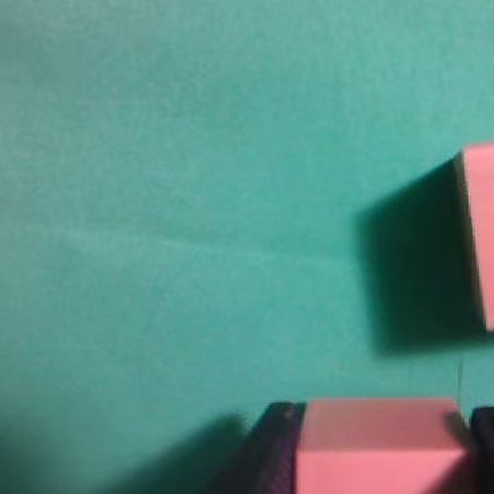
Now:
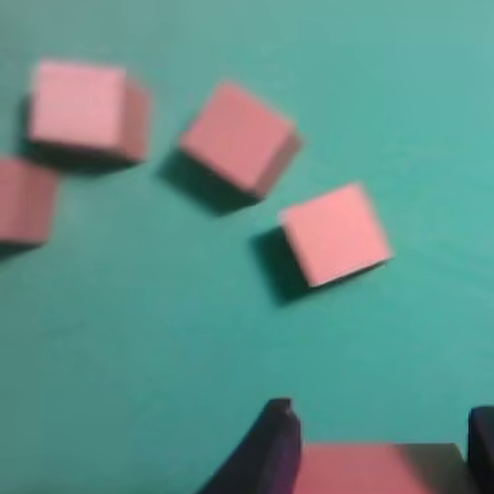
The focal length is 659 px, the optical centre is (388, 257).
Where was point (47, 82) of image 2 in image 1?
[487, 219]
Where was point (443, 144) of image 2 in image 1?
out of view
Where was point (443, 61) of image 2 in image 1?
out of view
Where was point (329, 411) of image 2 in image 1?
out of view
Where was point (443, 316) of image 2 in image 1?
out of view
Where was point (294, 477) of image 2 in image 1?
on the gripper
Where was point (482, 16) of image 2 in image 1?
out of view
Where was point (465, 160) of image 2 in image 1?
out of view
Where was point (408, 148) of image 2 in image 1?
out of view
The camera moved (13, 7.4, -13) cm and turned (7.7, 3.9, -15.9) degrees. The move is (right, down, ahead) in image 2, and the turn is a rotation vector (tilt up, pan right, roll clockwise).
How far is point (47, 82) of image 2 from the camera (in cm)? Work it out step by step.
In image 1: (487, 219)
Lens distortion: small
Corrected for the turn = (487, 219) rotated by (-7.7, -3.9, 15.9) degrees = (437, 329)
Parallax in x = 437 - 47 = 390 px
Pixels from centre = 437 - 388 = 49 px
Depth = (focal length * move right - pixels from centre * move ahead) / parallax = (659 * 13 - 49 * (-13)) / 390 = (8567 - (-637)) / 390 = 9204 / 390 = 23.6 cm
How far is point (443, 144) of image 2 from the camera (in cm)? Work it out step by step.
In image 1: out of view, so can't triangulate
Estimated depth ≈ 26.8 cm
